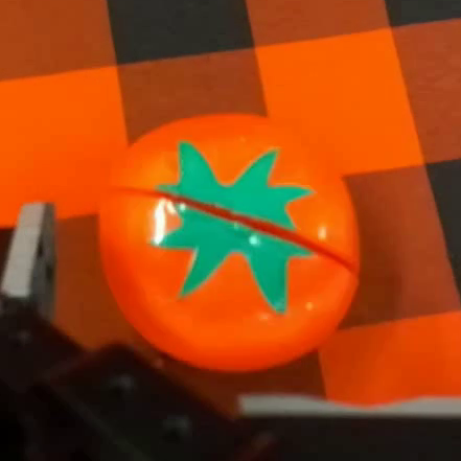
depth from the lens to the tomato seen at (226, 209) 16.6 centimeters
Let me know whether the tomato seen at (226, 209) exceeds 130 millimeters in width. no
